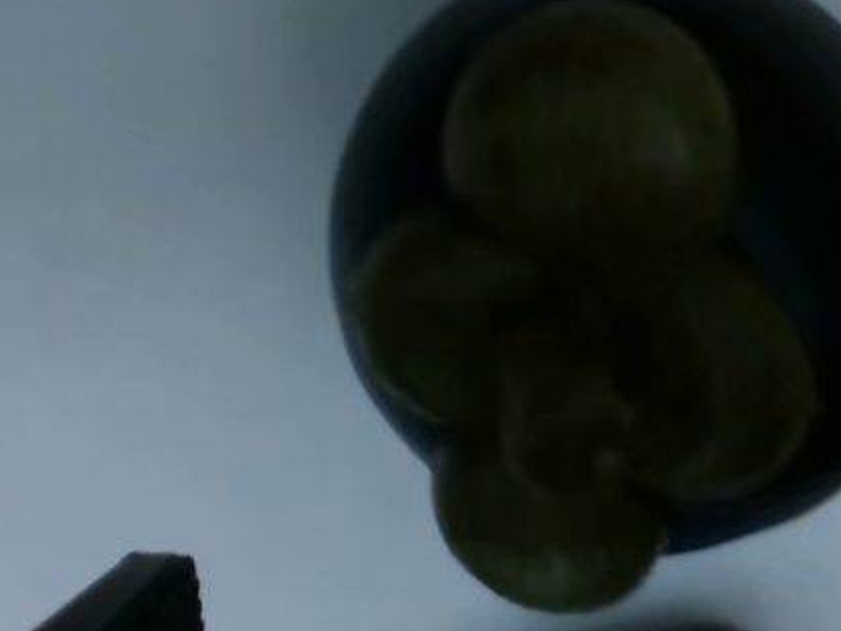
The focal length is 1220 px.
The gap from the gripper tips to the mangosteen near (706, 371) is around 36mm.
